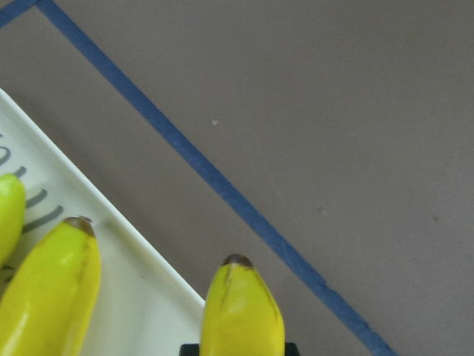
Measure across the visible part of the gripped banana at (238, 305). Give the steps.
Real span ≈ 2.8 cm
Endpoints: (204, 305), (277, 305)
Apparent span = 277 - 204 = 73 px
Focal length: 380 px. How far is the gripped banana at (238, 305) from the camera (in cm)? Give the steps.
Depth = focal length × real span / apparent span = 380 × 2.8 / 73 = 14.6 cm
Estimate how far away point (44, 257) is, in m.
0.17
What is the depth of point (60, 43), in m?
0.22
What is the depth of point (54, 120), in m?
0.21
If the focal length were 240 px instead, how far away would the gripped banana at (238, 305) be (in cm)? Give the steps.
Depth = focal length × real span / apparent span = 240 × 2.8 / 73 = 9.2 cm
